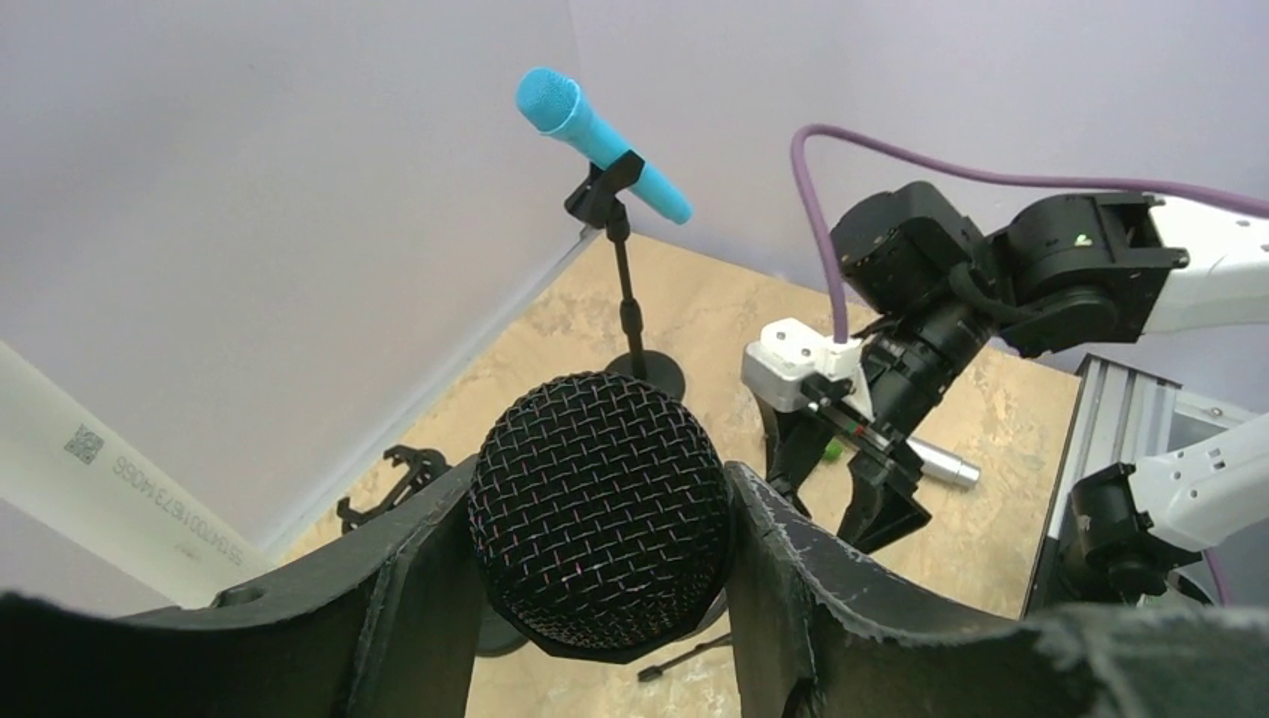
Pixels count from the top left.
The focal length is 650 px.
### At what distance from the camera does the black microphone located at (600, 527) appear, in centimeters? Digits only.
10.9

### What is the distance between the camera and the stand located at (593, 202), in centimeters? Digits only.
59.1

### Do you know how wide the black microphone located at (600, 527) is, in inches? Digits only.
1.8

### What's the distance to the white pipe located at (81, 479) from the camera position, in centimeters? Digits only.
16.1

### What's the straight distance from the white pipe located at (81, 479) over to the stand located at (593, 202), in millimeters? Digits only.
475

